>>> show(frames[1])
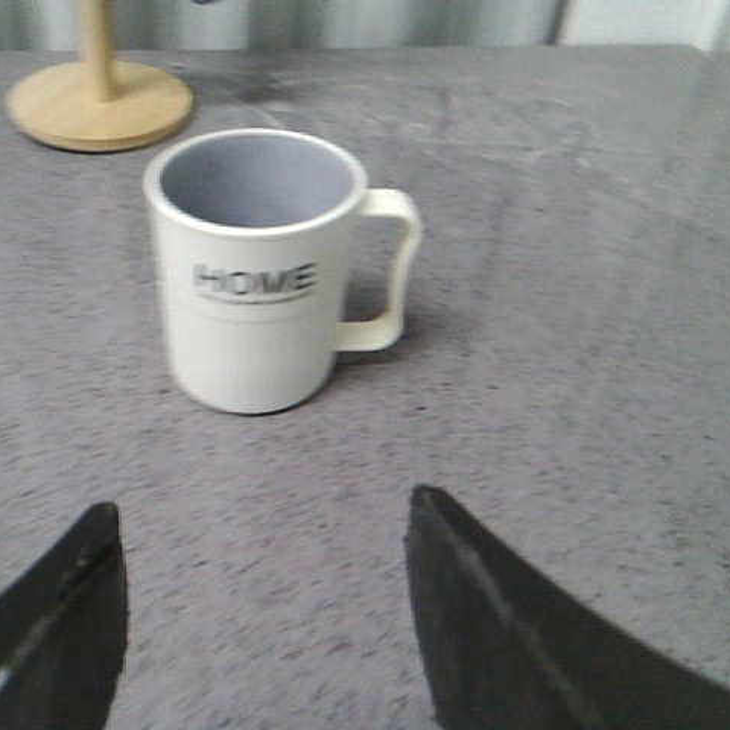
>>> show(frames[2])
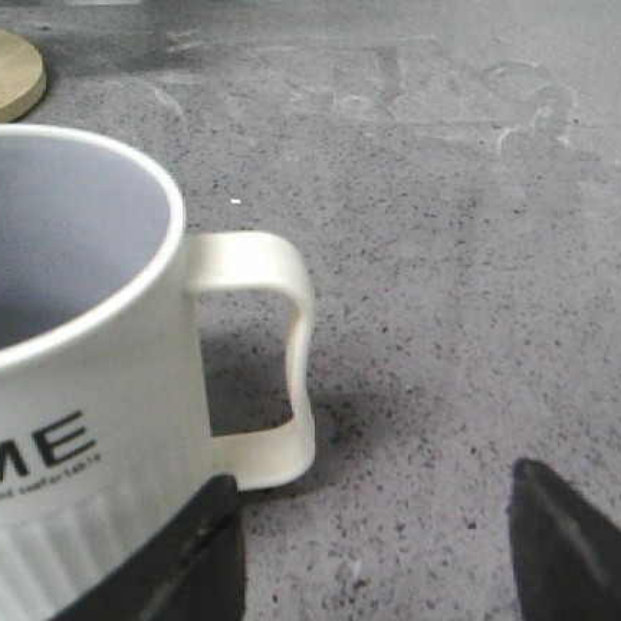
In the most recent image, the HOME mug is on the left.
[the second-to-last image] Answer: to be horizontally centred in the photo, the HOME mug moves right.
